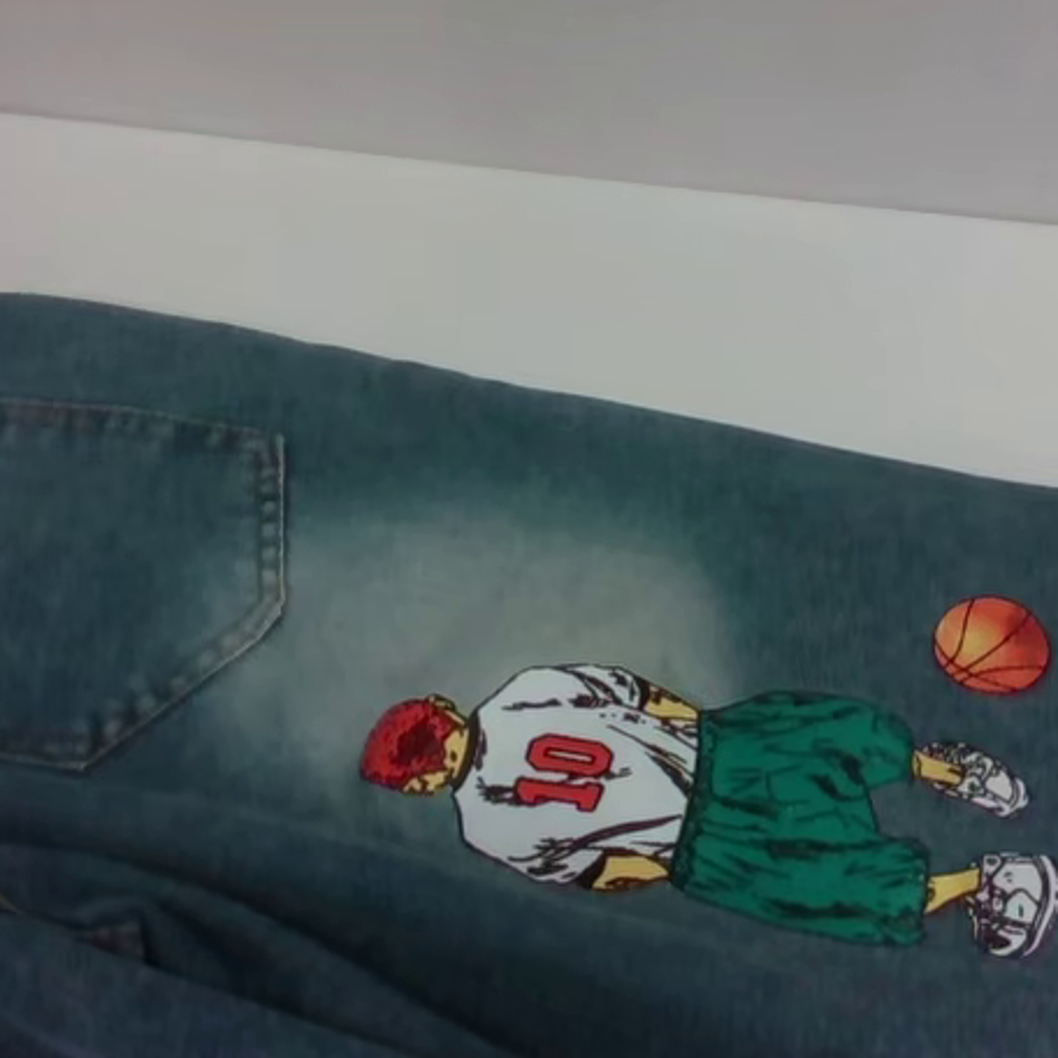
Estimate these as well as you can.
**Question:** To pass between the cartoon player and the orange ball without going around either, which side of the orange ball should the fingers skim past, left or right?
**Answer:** left

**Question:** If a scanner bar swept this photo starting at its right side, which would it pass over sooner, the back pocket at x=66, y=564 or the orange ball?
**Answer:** the orange ball

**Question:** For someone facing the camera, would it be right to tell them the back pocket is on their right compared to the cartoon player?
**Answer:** yes

